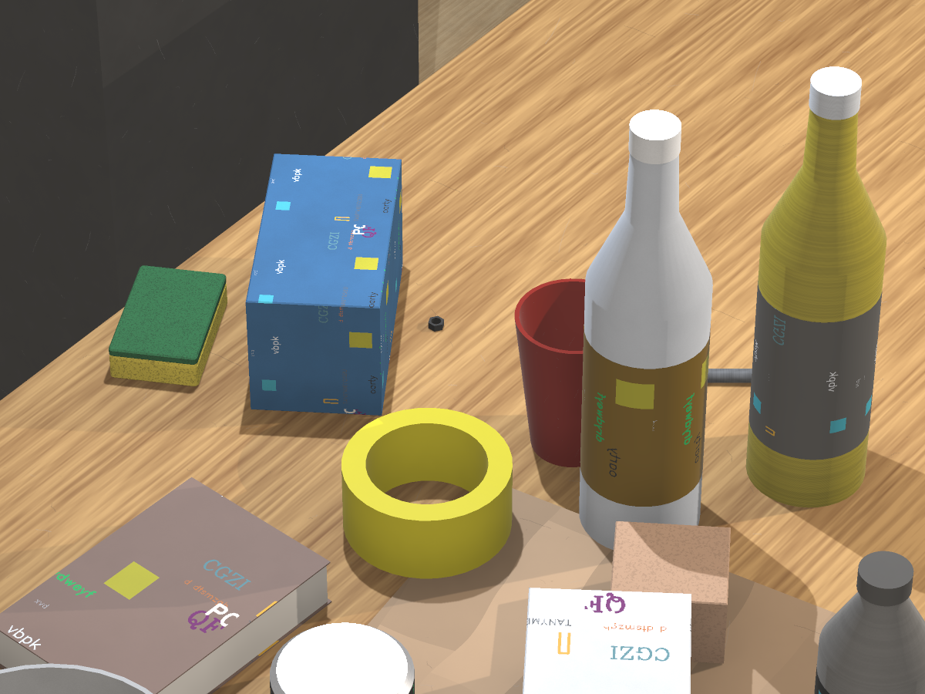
The distance from the camera to point x=321, y=146 is 3.60 meters.
Point x=170, y=538 lies at roughly 2.21 meters from the camera.
Along the camera's viewing axis, point x=182, y=460 is 2.32 meters out.
Seen from the camera, the bottle located at x=645, y=351 lies at a depth of 2.14 meters.
Taking depth into account, point x=863, y=465 and the nut located at x=435, y=323 are 0.32 meters apart.
The box located at x=679, y=572 sits 2.16 meters from the camera.
The range from the camera to the nut located at x=435, y=323 is 2.42 meters.
